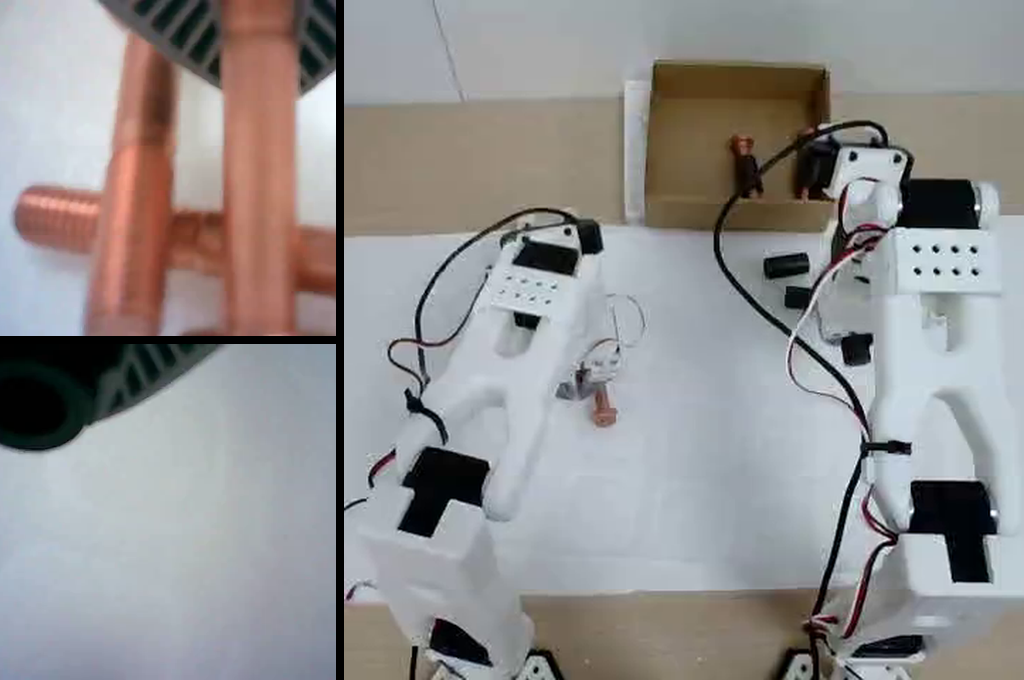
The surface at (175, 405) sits 189 mm from the camera.
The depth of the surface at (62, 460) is 204 mm.
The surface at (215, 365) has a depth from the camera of 179 mm.
